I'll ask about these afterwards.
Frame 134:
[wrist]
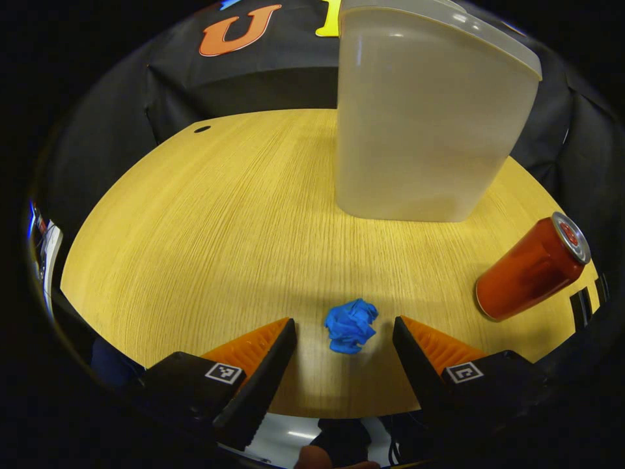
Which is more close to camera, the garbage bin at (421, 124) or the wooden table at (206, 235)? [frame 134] garbage bin
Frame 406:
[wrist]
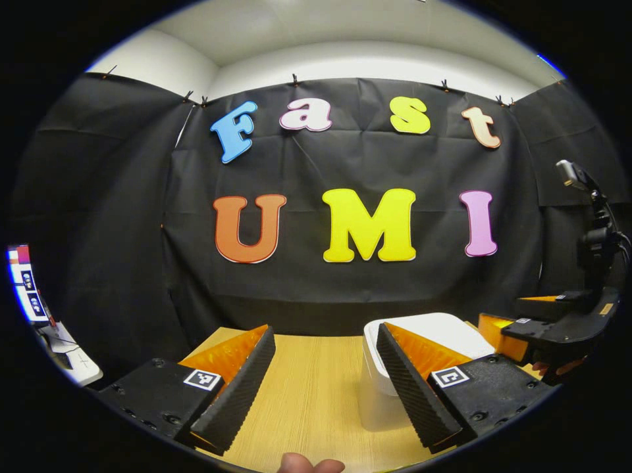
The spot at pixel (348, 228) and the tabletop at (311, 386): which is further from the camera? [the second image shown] spot at pixel (348, 228)
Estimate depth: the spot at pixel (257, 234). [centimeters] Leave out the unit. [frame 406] 75
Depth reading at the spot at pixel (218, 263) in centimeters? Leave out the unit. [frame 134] 19
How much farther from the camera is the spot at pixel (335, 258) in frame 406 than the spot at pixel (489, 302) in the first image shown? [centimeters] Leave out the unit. 60
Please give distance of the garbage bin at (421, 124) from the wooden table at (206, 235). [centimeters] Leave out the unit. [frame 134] 24
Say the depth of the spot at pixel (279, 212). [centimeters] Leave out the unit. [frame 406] 75
